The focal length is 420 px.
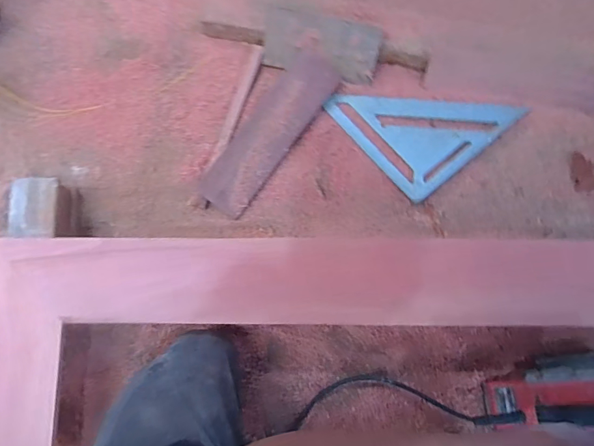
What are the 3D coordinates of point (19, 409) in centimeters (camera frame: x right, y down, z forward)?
(-41.8, 28.3, 61.0)

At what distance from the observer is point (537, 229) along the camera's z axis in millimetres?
790

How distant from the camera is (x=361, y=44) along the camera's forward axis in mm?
822

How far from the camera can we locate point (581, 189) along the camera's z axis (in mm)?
801

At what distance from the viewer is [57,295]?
25.03 inches

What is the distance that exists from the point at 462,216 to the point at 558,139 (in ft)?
0.82

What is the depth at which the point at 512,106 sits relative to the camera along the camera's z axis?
821 mm

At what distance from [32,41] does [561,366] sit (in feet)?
3.81

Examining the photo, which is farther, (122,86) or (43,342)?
(122,86)

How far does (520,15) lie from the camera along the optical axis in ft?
2.99

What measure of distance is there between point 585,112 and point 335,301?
2.020ft

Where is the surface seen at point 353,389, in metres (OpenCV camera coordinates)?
(0.098, 0.292, 0.719)

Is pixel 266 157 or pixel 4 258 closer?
pixel 4 258

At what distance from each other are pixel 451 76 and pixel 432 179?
22.9 centimetres

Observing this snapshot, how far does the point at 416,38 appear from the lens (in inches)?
32.42

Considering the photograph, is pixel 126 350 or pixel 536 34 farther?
pixel 536 34

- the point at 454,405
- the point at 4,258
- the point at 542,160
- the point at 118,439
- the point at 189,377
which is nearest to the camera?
the point at 118,439

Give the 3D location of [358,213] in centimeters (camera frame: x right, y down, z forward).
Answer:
(11.4, -1.5, 78.9)

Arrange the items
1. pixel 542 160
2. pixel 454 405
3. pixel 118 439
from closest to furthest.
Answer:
pixel 118 439, pixel 454 405, pixel 542 160

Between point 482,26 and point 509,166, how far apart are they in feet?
1.00

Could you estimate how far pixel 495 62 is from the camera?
34.08 inches

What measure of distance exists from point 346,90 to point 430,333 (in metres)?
0.48

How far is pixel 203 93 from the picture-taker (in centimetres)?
84.6
